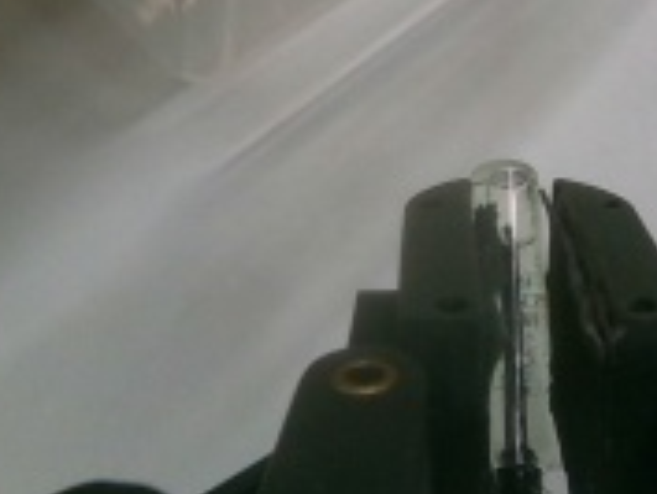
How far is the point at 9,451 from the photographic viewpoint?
0.132m

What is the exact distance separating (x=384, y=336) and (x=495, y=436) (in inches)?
0.61

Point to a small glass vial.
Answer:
(514,328)

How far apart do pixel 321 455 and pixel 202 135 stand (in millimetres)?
109

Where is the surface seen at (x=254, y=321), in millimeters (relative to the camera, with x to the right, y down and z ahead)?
(-13, 13, 148)

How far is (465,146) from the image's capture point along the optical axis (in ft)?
0.570

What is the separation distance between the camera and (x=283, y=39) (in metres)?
0.178

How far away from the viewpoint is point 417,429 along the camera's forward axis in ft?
0.215

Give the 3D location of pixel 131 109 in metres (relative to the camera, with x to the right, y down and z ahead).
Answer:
(-0.038, -0.027, 0.163)

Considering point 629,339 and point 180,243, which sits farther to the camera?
point 180,243

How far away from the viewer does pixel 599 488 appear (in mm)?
77

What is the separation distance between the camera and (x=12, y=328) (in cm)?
14.1

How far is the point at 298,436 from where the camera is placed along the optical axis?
0.066m

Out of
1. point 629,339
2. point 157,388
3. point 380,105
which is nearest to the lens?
point 629,339

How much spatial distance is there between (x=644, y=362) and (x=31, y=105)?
12.8 centimetres

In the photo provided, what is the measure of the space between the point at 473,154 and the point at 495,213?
0.270 feet

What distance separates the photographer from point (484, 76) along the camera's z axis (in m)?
0.184

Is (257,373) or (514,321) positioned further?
(257,373)
